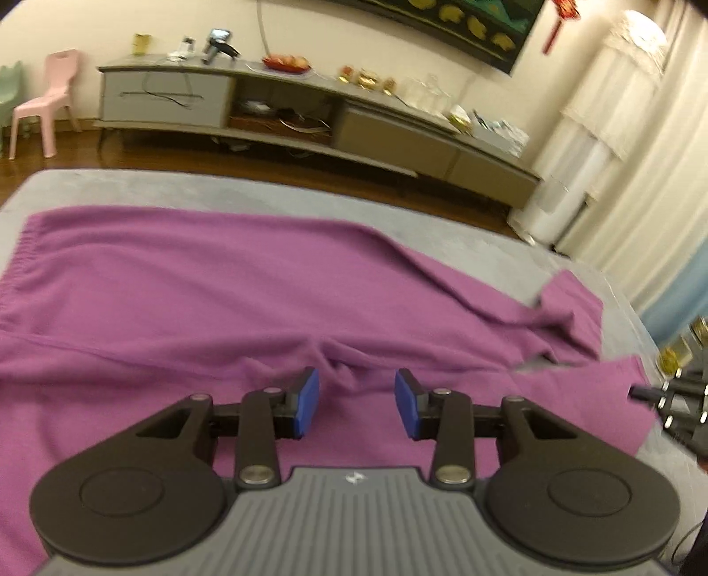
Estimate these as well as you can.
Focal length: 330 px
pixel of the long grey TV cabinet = (310, 120)
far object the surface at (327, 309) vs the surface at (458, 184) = surface at (458, 184)
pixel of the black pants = no black pants visible
